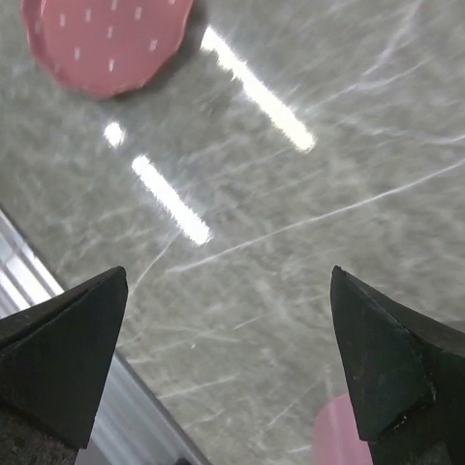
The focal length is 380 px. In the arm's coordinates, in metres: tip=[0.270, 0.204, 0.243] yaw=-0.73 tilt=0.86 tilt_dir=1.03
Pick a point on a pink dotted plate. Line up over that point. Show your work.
Pink dotted plate: at (102, 47)
Spot straight below the gripper: (289, 241)
Error right in the picture ~ -0.198 m
Error up in the picture ~ 0.206 m
Picture right, in the arm's axes = (cos(yaw), sin(yaw)) = (cos(-0.73), sin(-0.73)) = (0.745, -0.667)
Picture up, in the arm's axes = (-sin(yaw), cos(yaw)) = (0.667, 0.745)
Move = error right * picture right + error up * picture up = -0.198 * (0.745, -0.667) + 0.206 * (0.667, 0.745) = (-0.010, 0.286) m
Goal = tip + move = (0.270, 0.204) + (-0.010, 0.286) = (0.260, 0.490) m
Length of the move = sqrt((-0.010)**2 + 0.286**2) = 0.286 m
Lined up before the move (within 0.02 m)? 0.286 >= 0.02, so no
